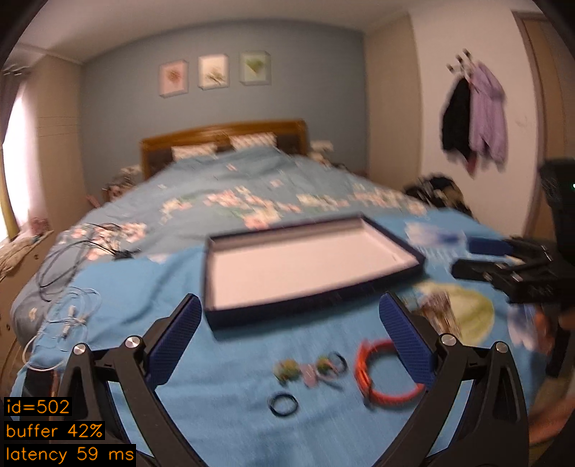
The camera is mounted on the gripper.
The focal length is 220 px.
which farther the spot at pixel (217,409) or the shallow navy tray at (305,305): the shallow navy tray at (305,305)
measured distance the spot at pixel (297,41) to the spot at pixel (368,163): 1.78 m
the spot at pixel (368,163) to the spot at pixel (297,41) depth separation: 0.80 m
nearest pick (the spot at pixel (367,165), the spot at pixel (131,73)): the spot at pixel (131,73)
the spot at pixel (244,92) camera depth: 1.98 m
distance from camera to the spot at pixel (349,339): 0.20 m
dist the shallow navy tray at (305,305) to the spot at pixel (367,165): 2.79 m
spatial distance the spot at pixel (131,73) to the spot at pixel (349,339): 2.92 m
